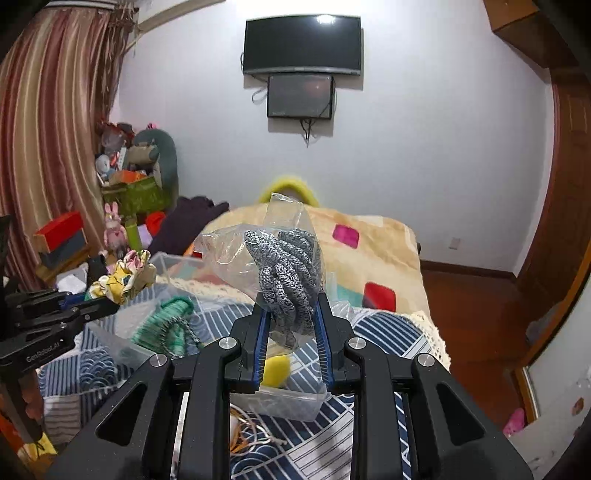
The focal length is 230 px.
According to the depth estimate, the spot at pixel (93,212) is 1.25 metres from the camera.
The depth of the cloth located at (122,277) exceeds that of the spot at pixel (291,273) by 0.05 metres.
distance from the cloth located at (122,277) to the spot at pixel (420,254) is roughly 1.76 metres
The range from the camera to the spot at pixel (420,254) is 1.50 metres.
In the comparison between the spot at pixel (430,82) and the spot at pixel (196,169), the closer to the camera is the spot at pixel (430,82).
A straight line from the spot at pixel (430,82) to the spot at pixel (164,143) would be 1.86 metres long.
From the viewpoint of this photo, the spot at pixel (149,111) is 1.37 metres away.
